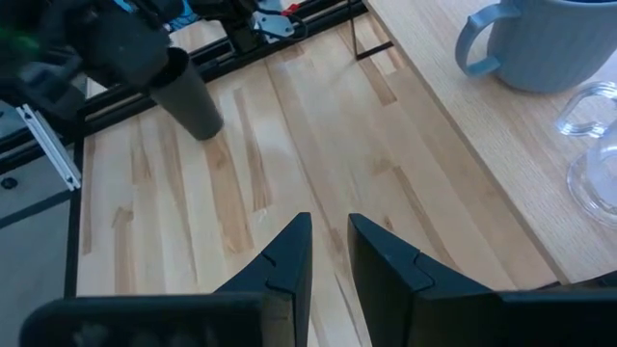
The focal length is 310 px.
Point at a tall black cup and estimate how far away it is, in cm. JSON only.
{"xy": [176, 87], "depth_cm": 40.7}
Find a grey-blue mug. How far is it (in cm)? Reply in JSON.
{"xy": [553, 35], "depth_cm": 20.5}
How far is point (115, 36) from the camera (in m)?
0.287
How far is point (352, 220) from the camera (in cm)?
10.4
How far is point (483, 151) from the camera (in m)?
0.251
